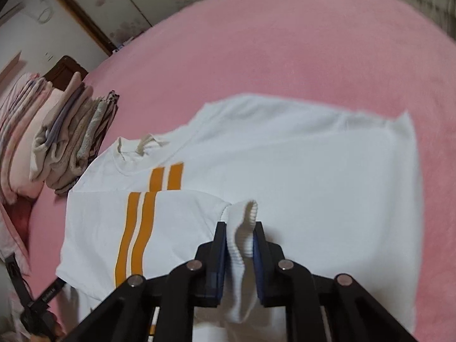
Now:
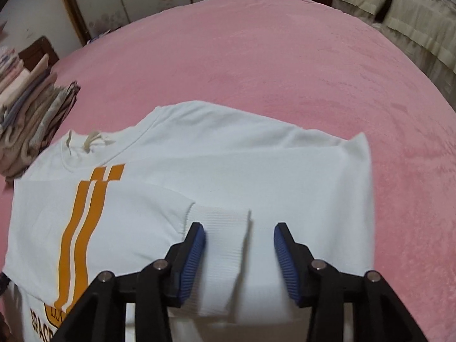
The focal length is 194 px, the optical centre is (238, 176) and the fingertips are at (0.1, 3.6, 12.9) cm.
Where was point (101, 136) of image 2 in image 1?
[153, 138]
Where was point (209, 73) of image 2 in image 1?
[248, 65]
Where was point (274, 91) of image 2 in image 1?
[315, 76]
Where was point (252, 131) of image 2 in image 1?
[301, 119]
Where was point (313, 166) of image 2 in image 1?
[364, 147]
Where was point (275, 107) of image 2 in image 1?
[319, 91]
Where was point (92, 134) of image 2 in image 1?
[144, 137]
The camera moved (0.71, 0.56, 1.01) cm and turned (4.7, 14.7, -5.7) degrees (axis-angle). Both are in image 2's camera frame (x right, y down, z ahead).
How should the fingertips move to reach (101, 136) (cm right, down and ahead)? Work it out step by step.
Match in image 1: (153, 138)
Lens distortion: too large to triangulate
Estimated depth: about 20.0 cm
Right of the camera: about -17.6 cm
Down from the camera: about -5.3 cm
Offset = (right, down, depth) - fingertips = (-17.6, -5.3, 20.0) - (0.1, 3.6, 12.9) = (-17.7, -8.9, 7.1) cm
If I closed now, would that point be between the fingertips? no
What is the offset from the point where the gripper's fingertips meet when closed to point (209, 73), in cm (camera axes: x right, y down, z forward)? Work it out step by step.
Match in image 1: (248, 65)
Lens distortion: too large to triangulate
Estimated depth: about 24.1 cm
Right of the camera: about -4.1 cm
Down from the camera: about -14.4 cm
Offset = (right, down, depth) - fingertips = (-4.1, -14.4, 24.1) - (0.1, 3.6, 12.9) = (-4.2, -18.0, 11.2) cm
If I closed now, would that point be between the fingertips? no
